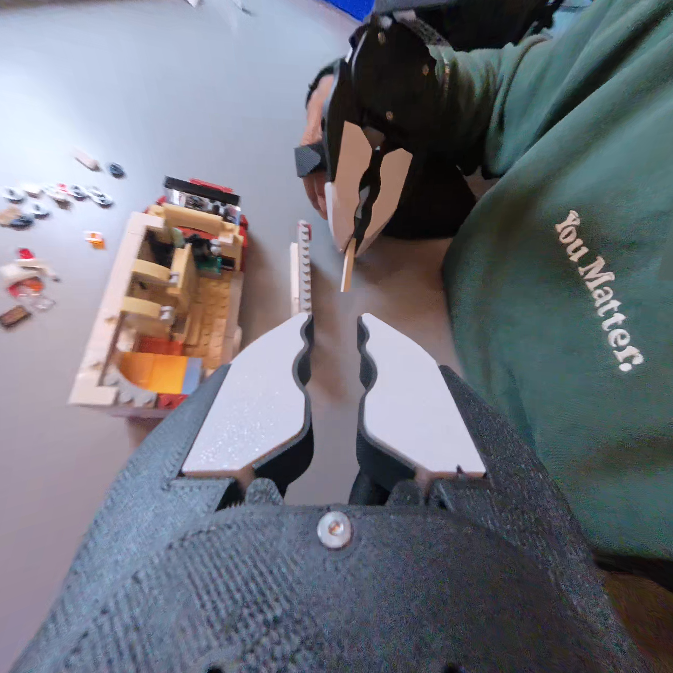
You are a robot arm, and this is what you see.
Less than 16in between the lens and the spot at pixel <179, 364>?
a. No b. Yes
b
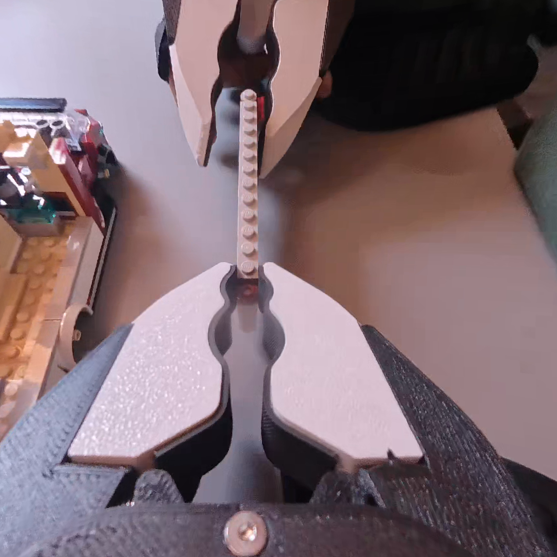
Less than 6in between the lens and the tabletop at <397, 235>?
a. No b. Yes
a
